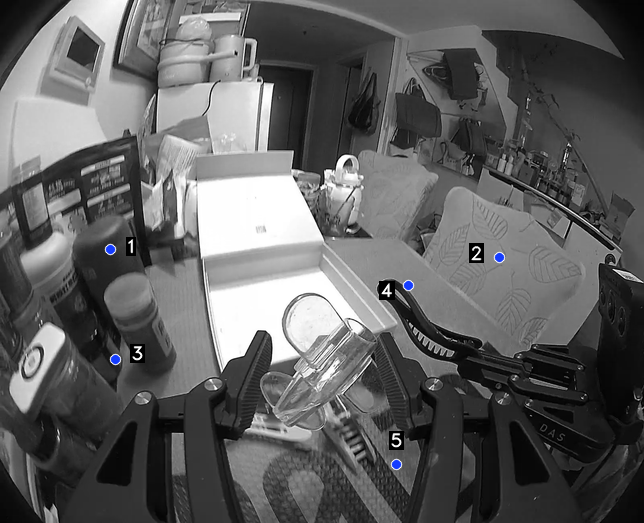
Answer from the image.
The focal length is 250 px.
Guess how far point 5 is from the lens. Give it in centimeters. Roughly 19.5 cm.
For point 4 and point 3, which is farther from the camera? It's point 4.
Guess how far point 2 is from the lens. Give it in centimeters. Depth: 50.1 cm.
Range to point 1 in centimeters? 23.4 cm or so.
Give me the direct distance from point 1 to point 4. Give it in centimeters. I'd say 51.1 cm.
